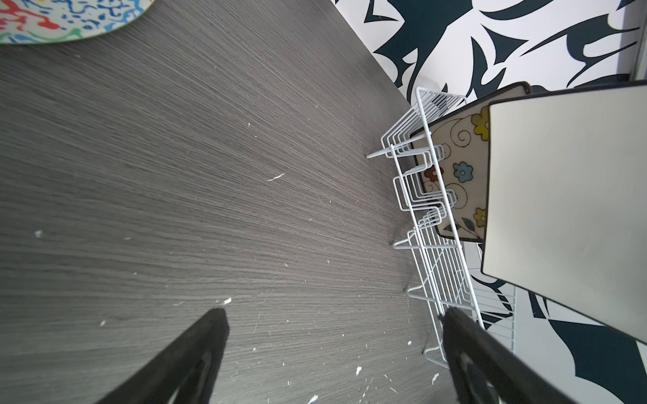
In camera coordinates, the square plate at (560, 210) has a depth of 25.2 centimeters.
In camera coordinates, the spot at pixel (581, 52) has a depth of 47.2 centimeters.
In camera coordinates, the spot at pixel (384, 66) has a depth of 53.2 centimeters.
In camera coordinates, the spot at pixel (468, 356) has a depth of 7.7 centimeters.
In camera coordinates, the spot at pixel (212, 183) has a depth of 19.3 centimeters.
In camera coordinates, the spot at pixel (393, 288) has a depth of 36.7 centimeters.
